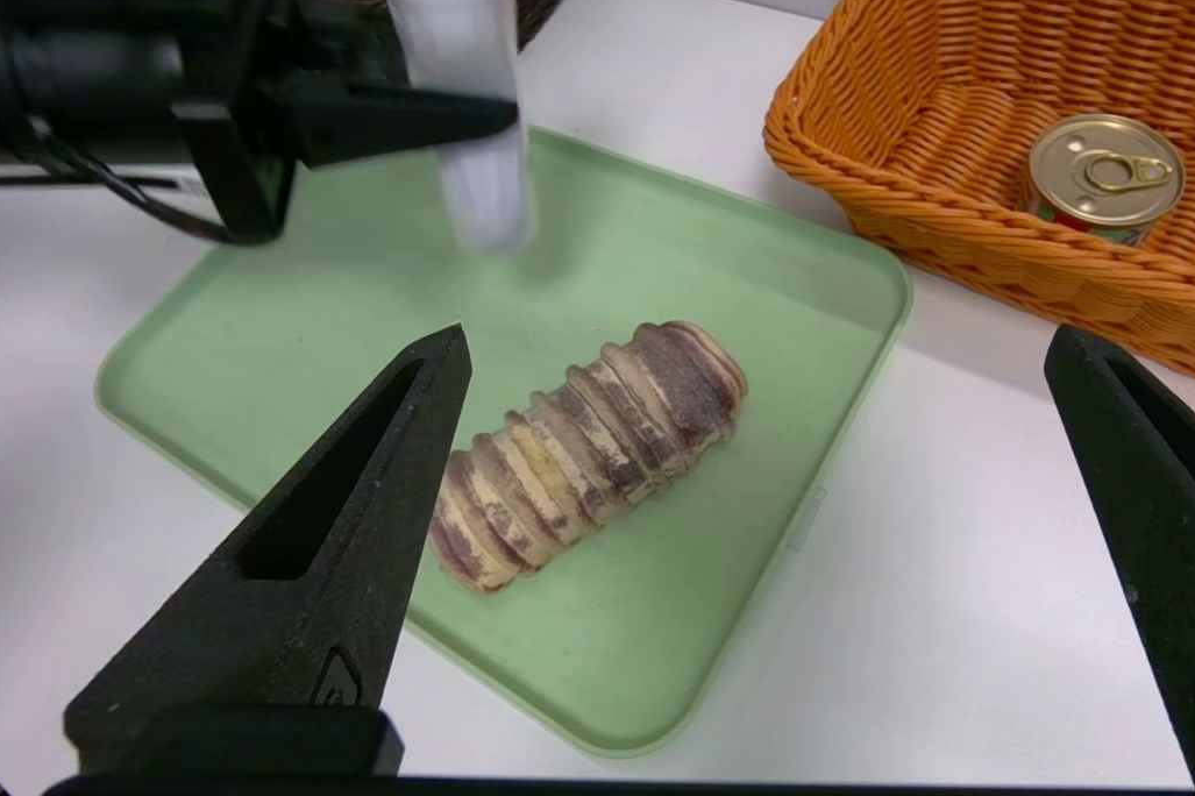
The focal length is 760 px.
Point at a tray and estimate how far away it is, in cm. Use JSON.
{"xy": [290, 343], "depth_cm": 41.7}
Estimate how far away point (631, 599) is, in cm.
32.3
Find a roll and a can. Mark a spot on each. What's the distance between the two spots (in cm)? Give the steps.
Roll: at (591, 453), depth ≈ 31.4 cm
Can: at (1103, 178), depth ≈ 34.1 cm
Difference across the image ≈ 25.9 cm
Depth difference = 34.1 − 31.4 = 2.7 cm
Total distance = √(difference across the image² + depth difference²) = √(25.9² + 2.7²) = 26.0 cm
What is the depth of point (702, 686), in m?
0.301
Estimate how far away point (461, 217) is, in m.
0.297
